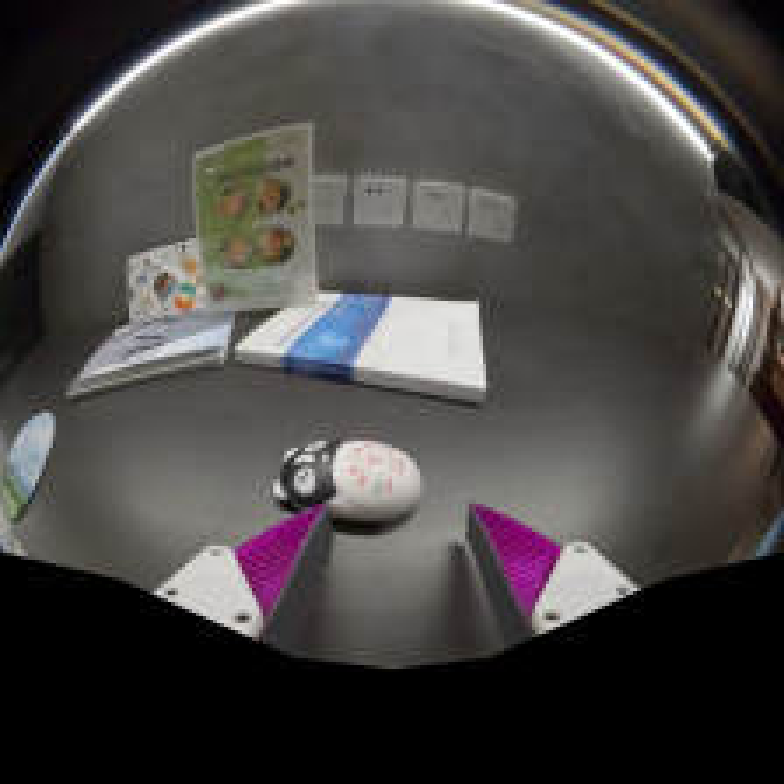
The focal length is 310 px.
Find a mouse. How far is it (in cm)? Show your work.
Pixel: (358, 481)
Edges: (346, 442), (346, 516)
Apparent size = 516 - 442 = 74 px
True size ≈ 4.5 cm
Distance from the camera = focal length * true size / apparent size = 310 * 4.5 / 74 = 18.9 cm
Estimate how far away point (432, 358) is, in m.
0.34
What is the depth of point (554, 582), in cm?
7.3
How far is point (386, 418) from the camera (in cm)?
29.0
